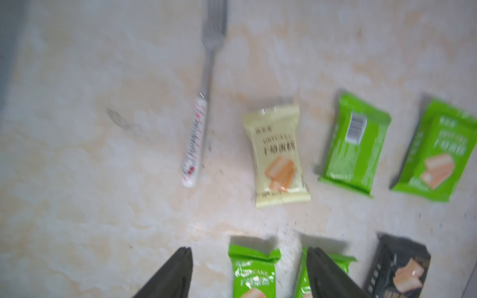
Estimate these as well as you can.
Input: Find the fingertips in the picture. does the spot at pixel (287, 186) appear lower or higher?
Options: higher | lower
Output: higher
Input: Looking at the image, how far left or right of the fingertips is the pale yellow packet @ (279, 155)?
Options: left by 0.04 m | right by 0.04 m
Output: right by 0.04 m
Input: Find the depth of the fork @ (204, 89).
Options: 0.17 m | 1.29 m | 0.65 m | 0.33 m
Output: 0.17 m
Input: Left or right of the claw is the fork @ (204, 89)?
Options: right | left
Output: left
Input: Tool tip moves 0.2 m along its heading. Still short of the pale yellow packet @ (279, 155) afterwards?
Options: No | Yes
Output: No
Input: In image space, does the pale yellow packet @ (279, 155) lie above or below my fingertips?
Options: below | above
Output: above
